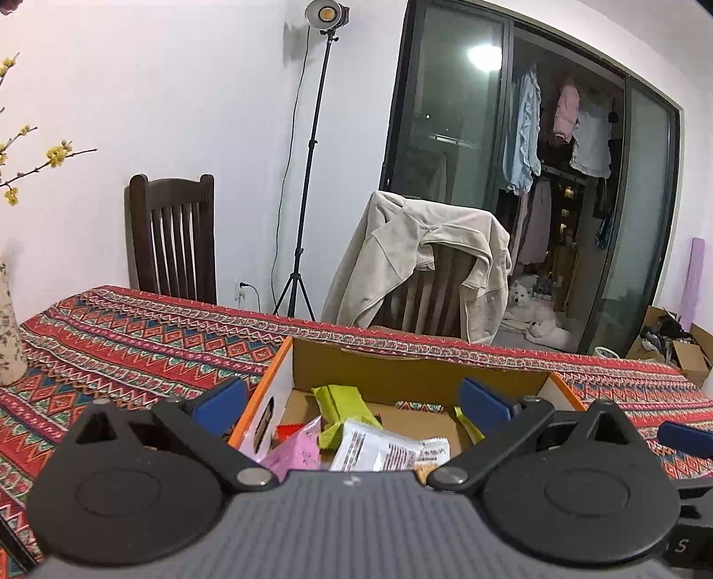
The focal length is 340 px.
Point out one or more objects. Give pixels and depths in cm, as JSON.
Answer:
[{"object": "pink packet", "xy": [296, 451], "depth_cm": 21.1}, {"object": "green wrapper", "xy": [345, 404], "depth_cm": 28.0}, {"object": "white printed packet", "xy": [379, 451], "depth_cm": 21.4}]

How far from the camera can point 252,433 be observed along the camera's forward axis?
0.233 meters

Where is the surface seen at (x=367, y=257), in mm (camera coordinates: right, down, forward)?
(34, -101, 1057)

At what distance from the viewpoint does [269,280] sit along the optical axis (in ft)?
5.558

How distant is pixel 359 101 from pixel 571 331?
8.581 feet

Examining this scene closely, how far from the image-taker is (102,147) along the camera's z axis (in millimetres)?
485

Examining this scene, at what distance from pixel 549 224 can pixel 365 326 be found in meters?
2.875

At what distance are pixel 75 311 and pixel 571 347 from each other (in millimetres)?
2913

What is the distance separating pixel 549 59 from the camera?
5.844ft

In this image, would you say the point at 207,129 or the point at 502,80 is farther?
the point at 502,80

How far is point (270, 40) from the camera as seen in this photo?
3.775 feet

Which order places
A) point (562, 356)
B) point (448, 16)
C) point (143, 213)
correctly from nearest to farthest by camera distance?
point (562, 356), point (143, 213), point (448, 16)

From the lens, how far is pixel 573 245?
10.901 ft

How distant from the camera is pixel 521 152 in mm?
2135

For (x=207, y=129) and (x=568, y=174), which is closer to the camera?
(x=207, y=129)

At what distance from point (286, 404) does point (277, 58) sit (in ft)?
5.069

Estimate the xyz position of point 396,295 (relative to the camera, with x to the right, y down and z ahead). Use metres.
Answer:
(0.135, 0.019, 1.129)

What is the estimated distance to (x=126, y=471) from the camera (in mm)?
48
